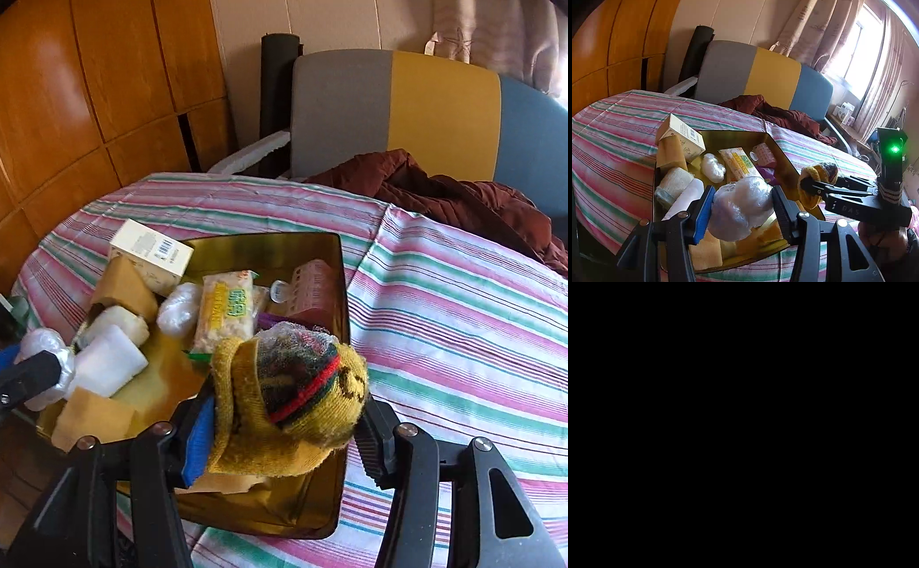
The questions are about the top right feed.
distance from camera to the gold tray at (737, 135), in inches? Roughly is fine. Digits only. 14
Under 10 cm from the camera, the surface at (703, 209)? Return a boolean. true
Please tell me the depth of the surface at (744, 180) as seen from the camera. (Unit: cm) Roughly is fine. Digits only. 11
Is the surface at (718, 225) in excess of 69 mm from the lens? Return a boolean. true
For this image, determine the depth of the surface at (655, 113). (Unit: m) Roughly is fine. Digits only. 0.40
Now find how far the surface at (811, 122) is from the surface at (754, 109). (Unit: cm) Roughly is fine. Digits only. 33
